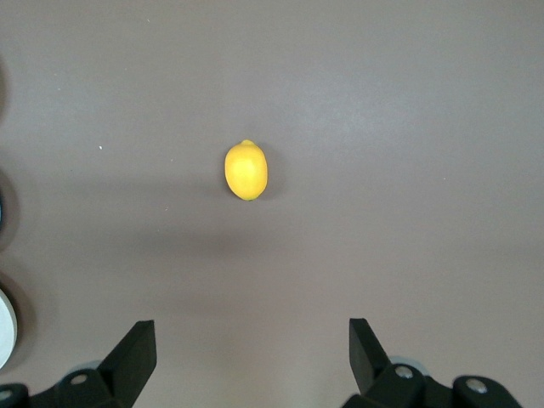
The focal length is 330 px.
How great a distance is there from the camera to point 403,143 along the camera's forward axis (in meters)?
0.524

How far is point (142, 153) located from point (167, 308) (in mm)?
275

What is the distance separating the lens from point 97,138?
536 mm

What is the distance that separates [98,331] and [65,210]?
0.231 m

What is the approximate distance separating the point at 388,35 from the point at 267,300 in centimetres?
47.2

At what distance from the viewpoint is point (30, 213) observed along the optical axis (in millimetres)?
562

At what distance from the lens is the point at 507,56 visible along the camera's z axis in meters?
0.496

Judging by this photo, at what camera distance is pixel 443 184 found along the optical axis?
0.535 meters

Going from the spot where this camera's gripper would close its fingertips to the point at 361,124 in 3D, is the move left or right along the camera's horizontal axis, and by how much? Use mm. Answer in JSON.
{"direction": "right", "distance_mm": 149}

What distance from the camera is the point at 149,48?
50.8 centimetres

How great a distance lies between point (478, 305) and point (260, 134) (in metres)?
0.479

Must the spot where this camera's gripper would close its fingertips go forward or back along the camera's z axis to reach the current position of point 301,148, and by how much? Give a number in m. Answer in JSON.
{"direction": "forward", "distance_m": 0.367}

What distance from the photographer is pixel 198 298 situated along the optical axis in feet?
1.912

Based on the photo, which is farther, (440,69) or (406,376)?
(440,69)

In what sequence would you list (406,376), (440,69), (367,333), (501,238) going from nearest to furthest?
(406,376), (367,333), (440,69), (501,238)

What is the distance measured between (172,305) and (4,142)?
0.390 meters

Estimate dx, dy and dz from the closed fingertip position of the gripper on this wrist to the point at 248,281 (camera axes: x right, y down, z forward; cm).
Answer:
(-3.4, 7.4, 41.1)

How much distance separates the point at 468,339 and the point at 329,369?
0.255 metres

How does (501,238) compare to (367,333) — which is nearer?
(367,333)

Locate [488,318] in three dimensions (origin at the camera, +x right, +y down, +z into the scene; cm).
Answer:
(37.8, 20.0, 57.5)

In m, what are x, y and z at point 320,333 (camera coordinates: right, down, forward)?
(0.084, 0.231, 0.590)

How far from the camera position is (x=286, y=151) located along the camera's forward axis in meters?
0.532

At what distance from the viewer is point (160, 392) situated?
62.1cm

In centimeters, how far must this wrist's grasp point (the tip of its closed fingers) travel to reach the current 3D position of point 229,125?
41.3

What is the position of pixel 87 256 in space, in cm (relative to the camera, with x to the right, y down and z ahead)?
(-32.7, 9.0, 57.4)

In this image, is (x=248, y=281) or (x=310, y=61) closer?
(x=310, y=61)

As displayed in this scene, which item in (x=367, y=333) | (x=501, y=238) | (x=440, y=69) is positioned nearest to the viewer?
(x=367, y=333)
